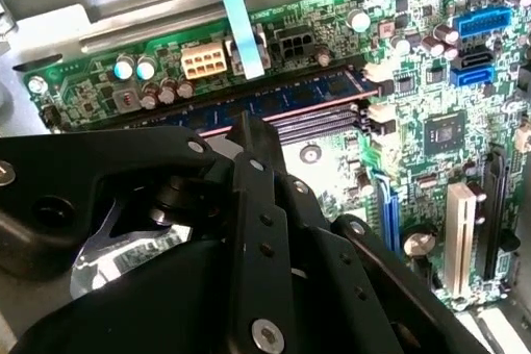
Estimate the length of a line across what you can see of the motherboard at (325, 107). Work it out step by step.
Real size ~ 23.2 cm
Edge pixels: (91, 56), (528, 152)
Apparent size = sqrt((528 - 91)**2 + (152 - 56)**2) = 447 px
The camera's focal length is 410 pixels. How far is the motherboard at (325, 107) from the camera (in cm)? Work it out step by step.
Distance from the camera = focal length * real size / apparent size = 410 * 23.2 / 447 = 21.3 cm
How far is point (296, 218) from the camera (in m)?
0.109
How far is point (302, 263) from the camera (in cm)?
9.5
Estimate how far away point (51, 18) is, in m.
0.181
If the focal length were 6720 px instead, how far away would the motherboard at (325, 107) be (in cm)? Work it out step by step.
Distance from the camera = focal length * real size / apparent size = 6720 * 23.2 / 447 = 348.8 cm
